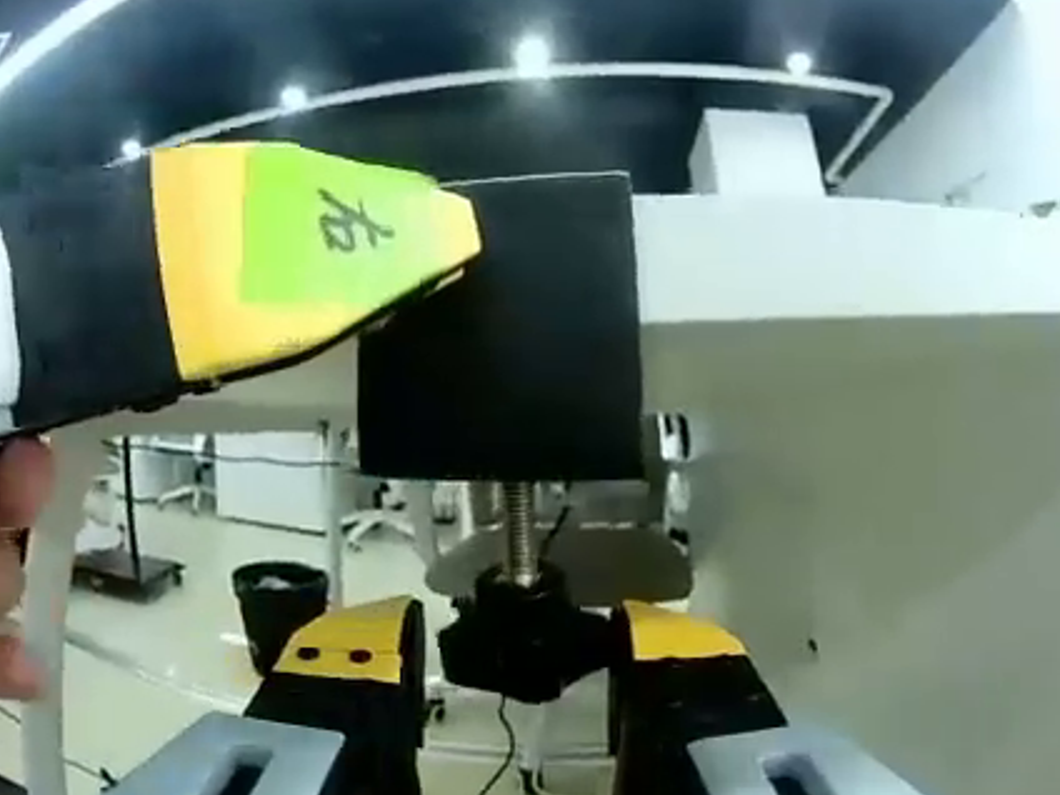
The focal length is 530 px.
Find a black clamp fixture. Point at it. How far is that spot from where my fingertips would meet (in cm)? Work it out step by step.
Where the fingertips would meet: at (565, 563), depth ≈ 12.8 cm
Black clamp fixture: at (501, 363), depth ≈ 8.8 cm
Forward = object depth − fingertip depth = 8.8 − 12.8 = -4.0 cm
Right of the fingertips ≈ -1.5 cm
Down from the fingertips ≈ -5.3 cm
Total distance = √(forward² + right² + down²) = √((-4.0)² + (-1.5)² + (-5.3)²) = 6.8 cm
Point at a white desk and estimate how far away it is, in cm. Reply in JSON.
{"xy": [878, 273], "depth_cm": 8.5}
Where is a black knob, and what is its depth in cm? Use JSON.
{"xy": [516, 636], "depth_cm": 9.0}
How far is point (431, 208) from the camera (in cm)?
7.4
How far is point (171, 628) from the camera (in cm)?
103.4
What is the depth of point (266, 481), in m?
2.00
